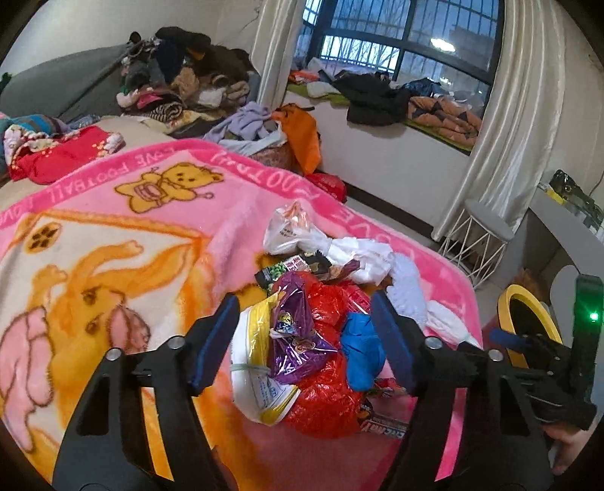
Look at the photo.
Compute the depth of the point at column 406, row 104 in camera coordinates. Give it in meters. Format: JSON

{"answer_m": 1.16}

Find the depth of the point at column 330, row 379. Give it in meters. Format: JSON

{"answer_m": 0.15}

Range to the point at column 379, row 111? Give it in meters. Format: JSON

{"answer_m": 1.25}

